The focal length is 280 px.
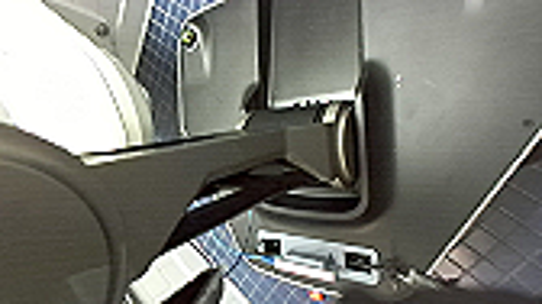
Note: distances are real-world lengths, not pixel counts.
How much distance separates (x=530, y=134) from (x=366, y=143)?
7.08 inches

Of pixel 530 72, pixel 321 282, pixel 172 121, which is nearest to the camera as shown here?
pixel 530 72

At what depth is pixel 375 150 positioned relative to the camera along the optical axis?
409mm

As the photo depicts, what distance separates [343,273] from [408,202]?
0.534 ft

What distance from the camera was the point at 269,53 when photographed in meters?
0.529

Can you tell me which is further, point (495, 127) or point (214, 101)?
point (214, 101)

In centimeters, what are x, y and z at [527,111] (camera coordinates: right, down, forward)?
(30.0, -4.9, 31.7)

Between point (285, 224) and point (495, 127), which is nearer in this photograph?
point (495, 127)

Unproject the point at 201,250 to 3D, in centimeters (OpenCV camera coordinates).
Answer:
(-24.3, 37.8, 110.6)

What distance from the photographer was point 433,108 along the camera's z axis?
365 millimetres

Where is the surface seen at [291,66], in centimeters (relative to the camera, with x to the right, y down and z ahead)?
(5.1, -15.6, 50.0)

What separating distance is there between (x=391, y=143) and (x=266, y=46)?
0.289 m

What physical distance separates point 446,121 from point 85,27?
1.102 metres

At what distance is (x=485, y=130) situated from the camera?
338 mm

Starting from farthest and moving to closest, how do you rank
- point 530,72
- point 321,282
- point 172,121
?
1. point 172,121
2. point 321,282
3. point 530,72

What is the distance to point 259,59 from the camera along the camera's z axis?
20.56 inches

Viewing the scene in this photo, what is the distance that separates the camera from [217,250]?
1.058m

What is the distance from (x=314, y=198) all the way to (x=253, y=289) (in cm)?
66.8

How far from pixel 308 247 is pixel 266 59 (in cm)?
34.8

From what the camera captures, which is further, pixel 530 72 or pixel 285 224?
pixel 285 224

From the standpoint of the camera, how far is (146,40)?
1113 mm

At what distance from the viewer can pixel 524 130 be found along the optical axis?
322mm

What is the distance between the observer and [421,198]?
0.385 meters
